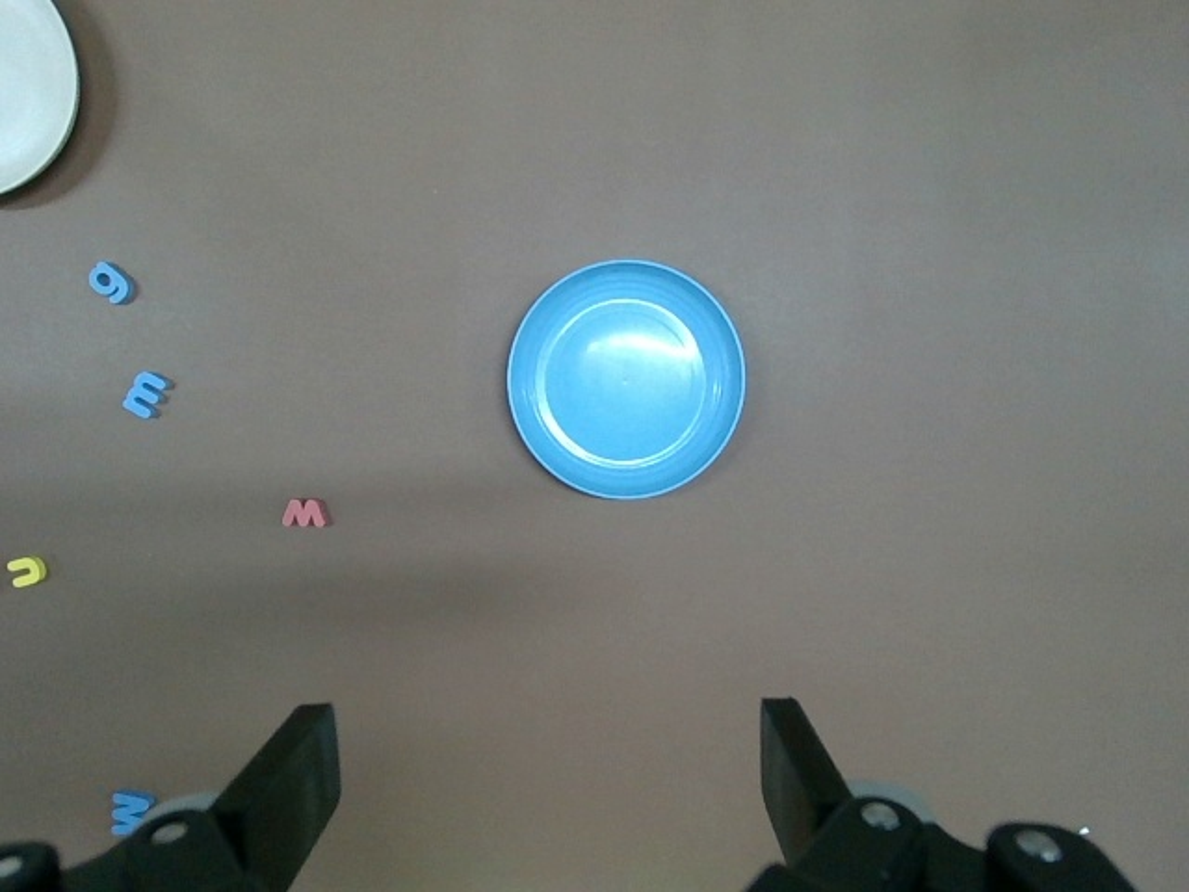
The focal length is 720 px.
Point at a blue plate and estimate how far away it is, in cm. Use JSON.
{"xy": [625, 363], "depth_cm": 61.3}
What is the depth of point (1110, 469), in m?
0.64
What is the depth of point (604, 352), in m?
0.61
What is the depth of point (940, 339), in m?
0.63
